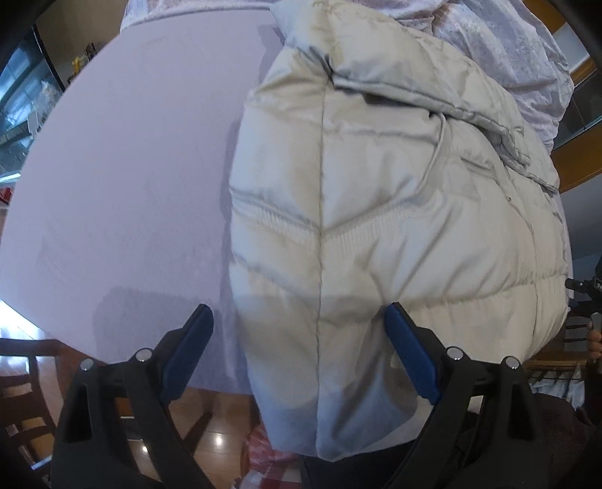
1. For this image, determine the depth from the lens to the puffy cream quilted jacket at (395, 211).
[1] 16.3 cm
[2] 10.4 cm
2
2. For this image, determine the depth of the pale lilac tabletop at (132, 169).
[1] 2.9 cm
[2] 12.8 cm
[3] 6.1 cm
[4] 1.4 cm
2
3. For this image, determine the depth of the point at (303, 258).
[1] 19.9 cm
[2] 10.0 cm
2
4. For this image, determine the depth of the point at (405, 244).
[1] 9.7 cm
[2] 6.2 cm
1
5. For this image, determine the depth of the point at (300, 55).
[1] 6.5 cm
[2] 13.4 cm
2
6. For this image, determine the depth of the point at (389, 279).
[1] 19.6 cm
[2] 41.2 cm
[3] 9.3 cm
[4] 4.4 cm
3
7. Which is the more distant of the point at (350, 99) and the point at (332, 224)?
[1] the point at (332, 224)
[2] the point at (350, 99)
2
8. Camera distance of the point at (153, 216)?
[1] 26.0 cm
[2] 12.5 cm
2
